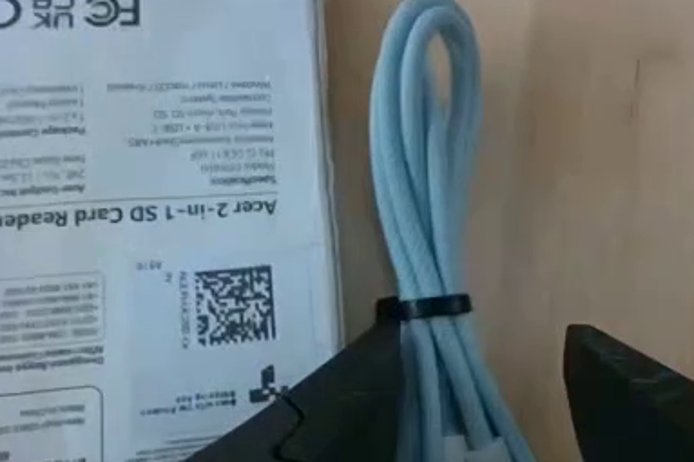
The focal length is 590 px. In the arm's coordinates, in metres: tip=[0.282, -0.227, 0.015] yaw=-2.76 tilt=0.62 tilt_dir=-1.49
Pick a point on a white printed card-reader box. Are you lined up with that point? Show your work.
White printed card-reader box: pixel (84, 187)
Where the gripper would land if lowered vertically: (485, 348)
Error right in the picture ≈ -0.072 m
Error up in the picture ≈ 0.027 m
Picture right, in the arm's axes = (cos(yaw), sin(yaw)) = (cos(-2.76), sin(-2.76)) = (-0.928, -0.372)
Picture up, in the arm's axes = (-sin(yaw), cos(yaw)) = (0.372, -0.928)
Move = error right × picture right + error up × picture up = -0.072 × (-0.928, -0.372) + 0.027 × (0.372, -0.928) = (0.077, 0.002) m
New position = tip + move = (0.282, -0.227) + (0.077, 0.002) = (0.359, -0.225) m
Distance to move = √(0.077² + 0.002²) = 0.077 m
Lined up (within 0.02 m)? 0.077 ≥ 0.02, so no
